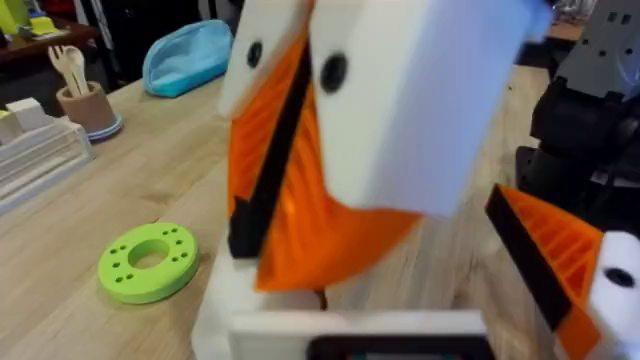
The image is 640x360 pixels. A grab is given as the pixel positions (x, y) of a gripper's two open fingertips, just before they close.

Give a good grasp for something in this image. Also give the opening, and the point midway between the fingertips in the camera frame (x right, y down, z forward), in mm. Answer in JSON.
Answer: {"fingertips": [[114, 318], [152, 260]], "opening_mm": 65, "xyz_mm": [-168, 95, 335]}

